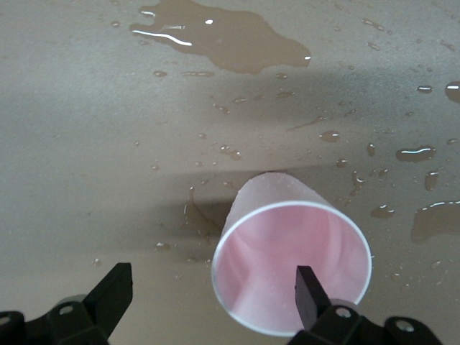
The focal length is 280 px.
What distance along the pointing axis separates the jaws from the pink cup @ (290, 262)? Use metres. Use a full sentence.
For the fingertips to be even with the pink cup @ (290, 262), the arm must advance 0.029 metres.
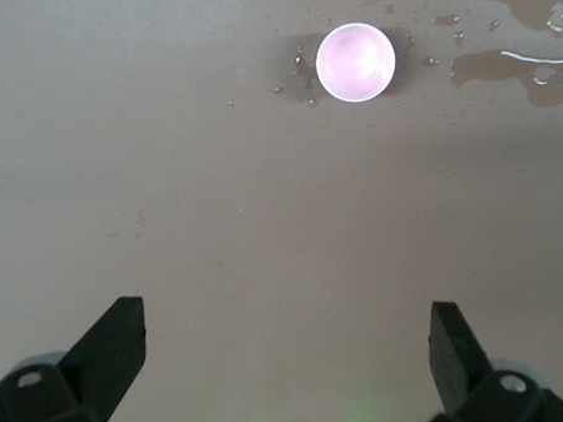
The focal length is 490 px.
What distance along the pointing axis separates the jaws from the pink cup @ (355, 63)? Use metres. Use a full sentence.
For the fingertips to be even with the pink cup @ (355, 63), the arm must advance 0.353 metres.
